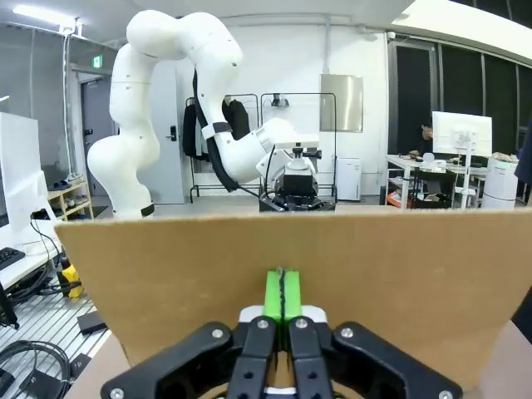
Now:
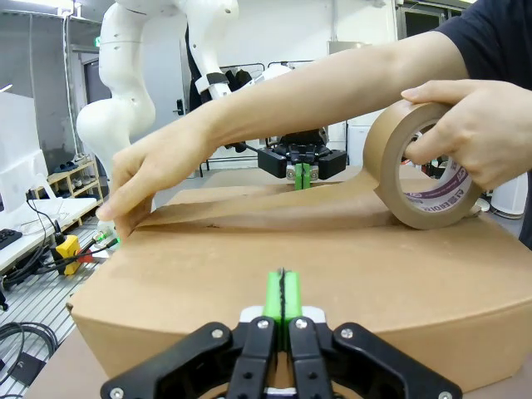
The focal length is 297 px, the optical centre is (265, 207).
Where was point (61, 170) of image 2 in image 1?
[54, 189]
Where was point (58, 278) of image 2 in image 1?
[63, 300]
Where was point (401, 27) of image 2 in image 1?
[392, 61]
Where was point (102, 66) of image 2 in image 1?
[113, 103]
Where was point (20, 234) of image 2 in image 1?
[23, 254]
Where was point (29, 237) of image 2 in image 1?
[32, 257]
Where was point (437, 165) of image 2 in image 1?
[423, 198]
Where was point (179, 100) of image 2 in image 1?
[173, 127]
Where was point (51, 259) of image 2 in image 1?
[55, 282]
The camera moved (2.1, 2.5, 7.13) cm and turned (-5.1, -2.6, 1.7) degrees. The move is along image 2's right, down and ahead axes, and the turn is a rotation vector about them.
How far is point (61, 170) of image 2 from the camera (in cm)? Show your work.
In image 1: (54, 189)
Lens distortion: too large to triangulate
Estimated depth ≈ 259.0 cm
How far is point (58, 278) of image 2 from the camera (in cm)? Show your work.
In image 1: (63, 300)
Lens distortion: too large to triangulate
Estimated depth ≈ 61.5 cm
